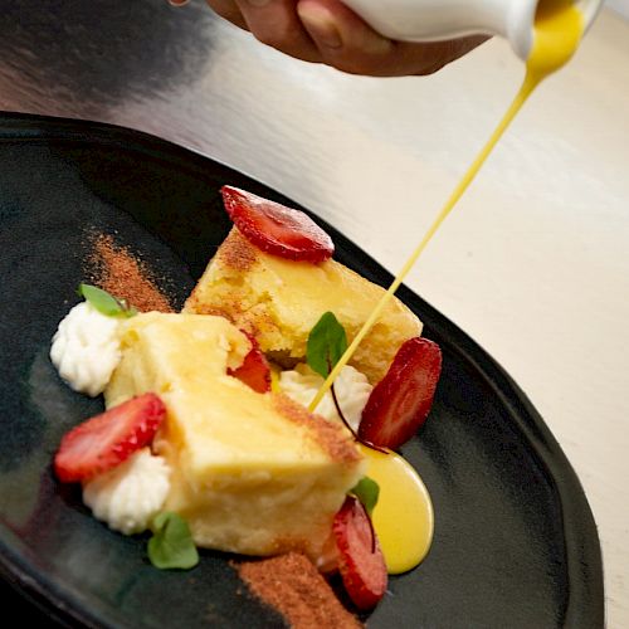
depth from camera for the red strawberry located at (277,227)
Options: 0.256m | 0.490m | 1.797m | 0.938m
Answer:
0.490m
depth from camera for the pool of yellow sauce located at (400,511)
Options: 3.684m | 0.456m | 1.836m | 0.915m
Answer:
0.456m
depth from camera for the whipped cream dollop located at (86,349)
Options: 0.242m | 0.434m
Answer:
0.434m
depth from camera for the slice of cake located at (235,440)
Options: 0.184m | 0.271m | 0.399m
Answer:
0.399m
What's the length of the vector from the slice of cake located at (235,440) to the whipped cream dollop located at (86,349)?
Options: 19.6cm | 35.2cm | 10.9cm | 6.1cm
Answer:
6.1cm
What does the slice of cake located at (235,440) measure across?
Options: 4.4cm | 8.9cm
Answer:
4.4cm
